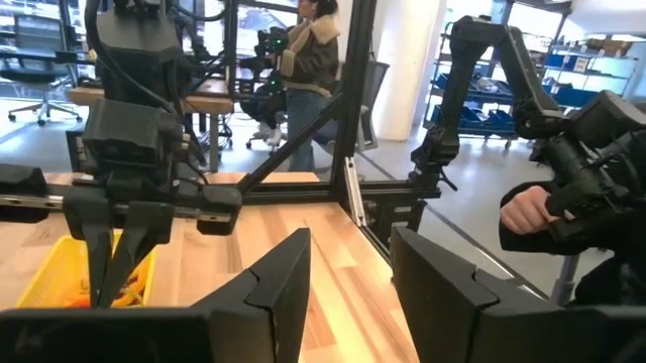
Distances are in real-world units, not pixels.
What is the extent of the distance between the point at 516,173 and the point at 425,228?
7.627 ft

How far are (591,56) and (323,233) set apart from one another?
17.609 feet

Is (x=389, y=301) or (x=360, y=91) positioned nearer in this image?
(x=389, y=301)

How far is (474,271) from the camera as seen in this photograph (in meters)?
0.073

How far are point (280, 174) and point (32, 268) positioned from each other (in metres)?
0.508

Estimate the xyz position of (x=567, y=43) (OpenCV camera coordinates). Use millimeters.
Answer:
(3261, -1896, 4341)

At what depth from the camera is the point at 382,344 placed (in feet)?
1.269

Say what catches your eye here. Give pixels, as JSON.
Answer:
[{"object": "person", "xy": [308, 61]}]

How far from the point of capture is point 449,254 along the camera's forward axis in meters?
0.083

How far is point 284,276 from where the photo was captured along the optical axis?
0.070 m

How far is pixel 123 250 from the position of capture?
0.239 meters

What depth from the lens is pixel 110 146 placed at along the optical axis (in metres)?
0.231

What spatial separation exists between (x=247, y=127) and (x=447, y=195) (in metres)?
2.335

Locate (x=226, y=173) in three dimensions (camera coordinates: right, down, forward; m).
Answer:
(-0.245, -0.027, 0.812)

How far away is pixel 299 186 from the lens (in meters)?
0.762

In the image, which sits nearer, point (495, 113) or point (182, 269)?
point (182, 269)

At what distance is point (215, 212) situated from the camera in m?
0.290

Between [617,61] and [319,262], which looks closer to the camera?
[319,262]
